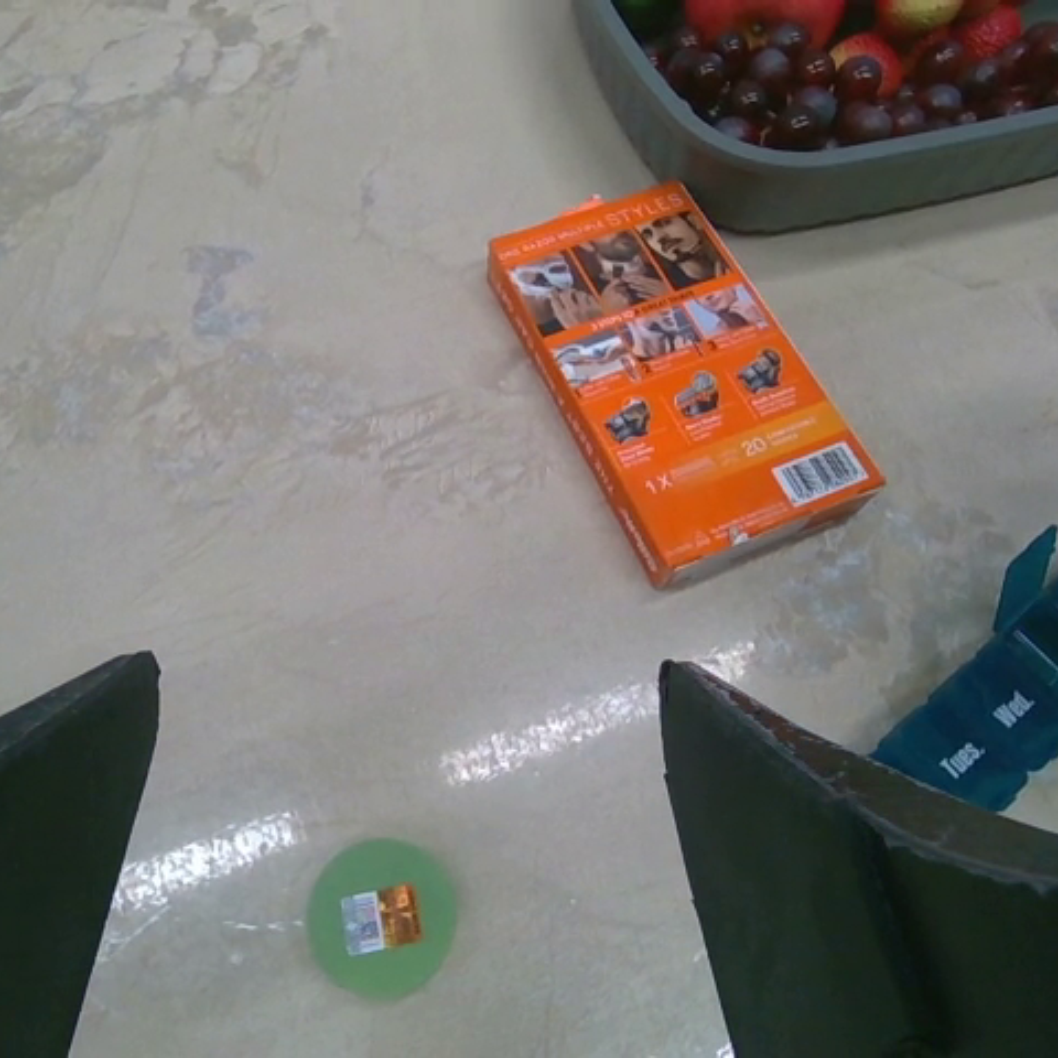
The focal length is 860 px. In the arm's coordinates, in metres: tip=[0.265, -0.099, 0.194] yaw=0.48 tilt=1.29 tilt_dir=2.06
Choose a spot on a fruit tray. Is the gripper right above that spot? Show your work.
Fruit tray: at (754, 188)
Going straight down, the gripper lands at: (439, 821)
Error right in the image ~ 0.142 m
Error up in the image ~ 0.261 m
Image right, in the arm's axes = (cos(yaw), sin(yaw)) = (cos(0.48), sin(0.48)) = (0.887, 0.462)
Image up, in the arm's axes = (-sin(yaw), cos(yaw)) = (-0.462, 0.887)
Move = error right * image right + error up * image up = 0.142 * (0.887, 0.462) + 0.261 * (-0.462, 0.887) = (0.005, 0.297) m
New position = tip + move = (0.265, -0.099) + (0.005, 0.297) = (0.270, 0.198) m
Length of the move = sqrt(0.005**2 + 0.297**2) = 0.297 m
Lined up (within 0.02 m)? 0.297 >= 0.02, so no
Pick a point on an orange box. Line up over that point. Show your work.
Orange box: at (715, 441)
Going straight down, the gripper lands at: (439, 821)
Error right in the image ~ 0.112 m
Error up in the image ~ 0.142 m
Image right, in the arm's axes = (cos(yaw), sin(yaw)) = (cos(0.48), sin(0.48)) = (0.887, 0.462)
Image up, in the arm's axes = (-sin(yaw), cos(yaw)) = (-0.462, 0.887)
Move = error right * image right + error up * image up = 0.112 * (0.887, 0.462) + 0.142 * (-0.462, 0.887) = (0.034, 0.178) m
New position = tip + move = (0.265, -0.099) + (0.034, 0.178) = (0.299, 0.079) m
Length of the move = sqrt(0.034**2 + 0.178**2) = 0.181 m
Already lined up (within 0.02 m)? 0.181 >= 0.02, so no
